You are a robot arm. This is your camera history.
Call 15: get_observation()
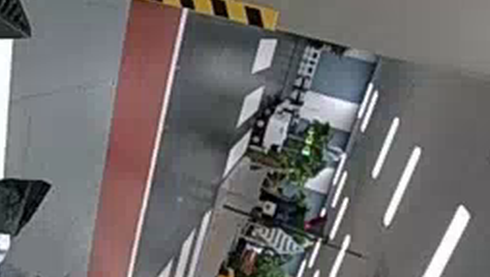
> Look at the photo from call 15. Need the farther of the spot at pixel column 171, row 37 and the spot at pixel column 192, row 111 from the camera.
The spot at pixel column 192, row 111.
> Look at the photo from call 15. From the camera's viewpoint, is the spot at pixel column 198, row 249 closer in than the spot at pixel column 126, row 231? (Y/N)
N.
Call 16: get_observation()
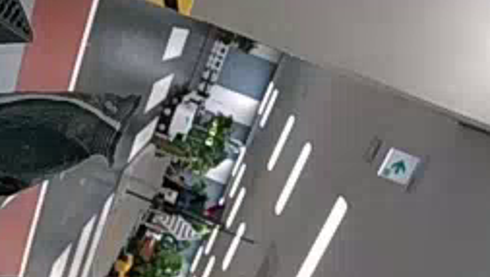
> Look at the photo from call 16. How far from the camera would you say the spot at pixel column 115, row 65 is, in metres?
Around 4.2 meters.
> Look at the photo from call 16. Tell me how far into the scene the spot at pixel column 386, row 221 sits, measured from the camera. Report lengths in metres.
Around 3.5 meters.
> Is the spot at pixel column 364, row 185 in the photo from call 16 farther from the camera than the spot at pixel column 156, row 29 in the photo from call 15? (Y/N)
Y.
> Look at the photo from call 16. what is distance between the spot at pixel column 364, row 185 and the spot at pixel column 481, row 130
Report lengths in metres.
Around 1.5 meters.
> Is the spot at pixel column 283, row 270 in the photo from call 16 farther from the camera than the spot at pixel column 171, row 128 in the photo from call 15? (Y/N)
Y.
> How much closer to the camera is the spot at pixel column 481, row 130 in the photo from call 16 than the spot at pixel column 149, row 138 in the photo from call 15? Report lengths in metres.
0.6 meters.
